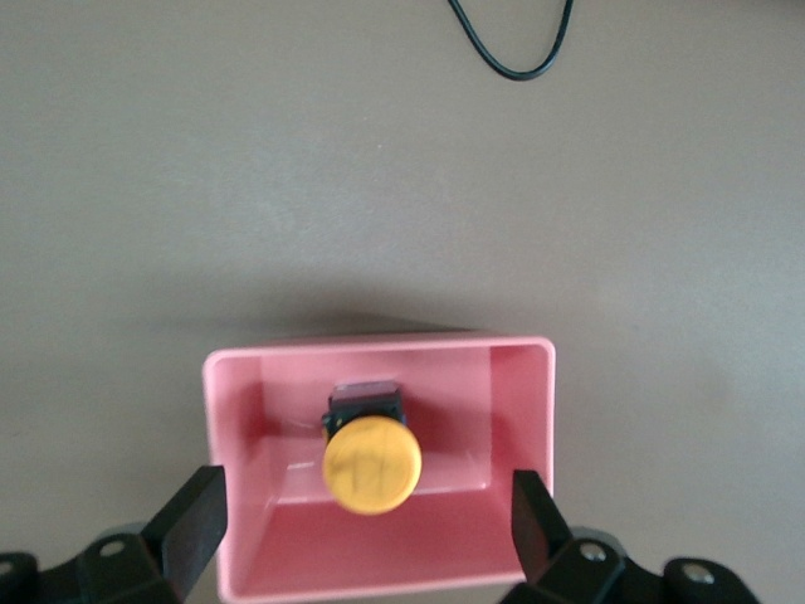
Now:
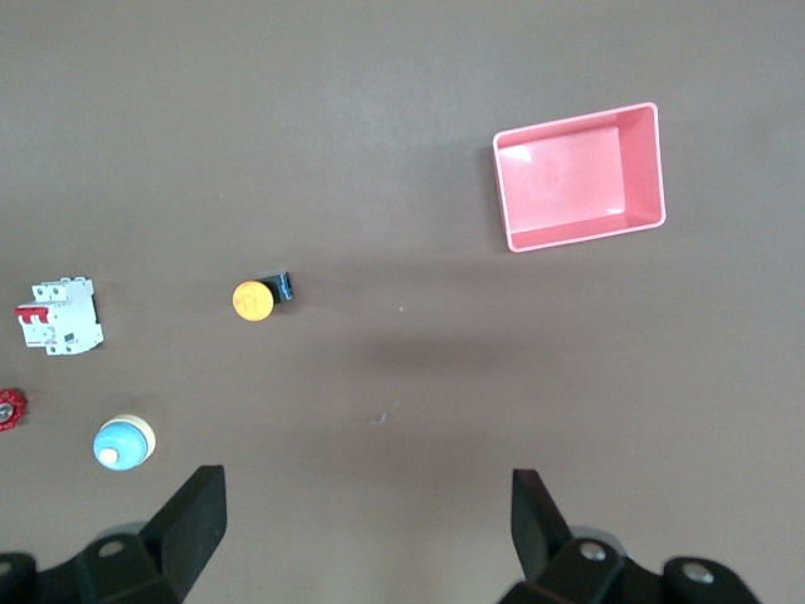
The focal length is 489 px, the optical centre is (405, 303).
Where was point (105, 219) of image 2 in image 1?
out of view
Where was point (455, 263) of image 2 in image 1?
hidden
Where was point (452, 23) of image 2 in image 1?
[210, 113]
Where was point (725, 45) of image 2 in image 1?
[672, 246]
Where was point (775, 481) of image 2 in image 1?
out of view
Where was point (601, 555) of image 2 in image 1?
on the gripper
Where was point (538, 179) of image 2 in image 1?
hidden
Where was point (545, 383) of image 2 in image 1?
out of view
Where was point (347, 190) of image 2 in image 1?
out of view
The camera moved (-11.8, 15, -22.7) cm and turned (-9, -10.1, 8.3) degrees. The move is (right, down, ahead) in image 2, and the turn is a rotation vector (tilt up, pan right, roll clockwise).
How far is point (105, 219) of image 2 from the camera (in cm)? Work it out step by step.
Same point in image 1: out of view, so can't triangulate
Estimated depth ~ 53.1 cm
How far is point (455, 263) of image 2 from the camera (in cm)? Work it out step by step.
Same point in image 1: hidden, so can't triangulate
Estimated depth ~ 52.8 cm
